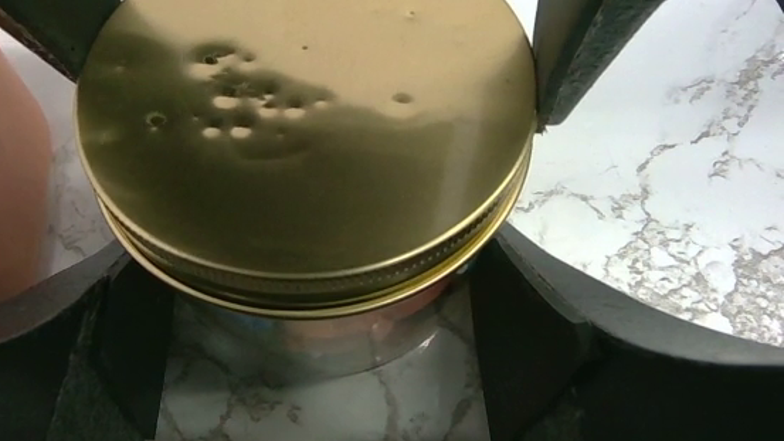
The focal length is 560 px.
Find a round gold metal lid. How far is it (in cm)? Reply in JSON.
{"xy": [306, 99], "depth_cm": 9.4}
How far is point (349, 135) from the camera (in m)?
0.090
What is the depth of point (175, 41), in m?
0.102
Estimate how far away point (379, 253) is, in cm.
7.9
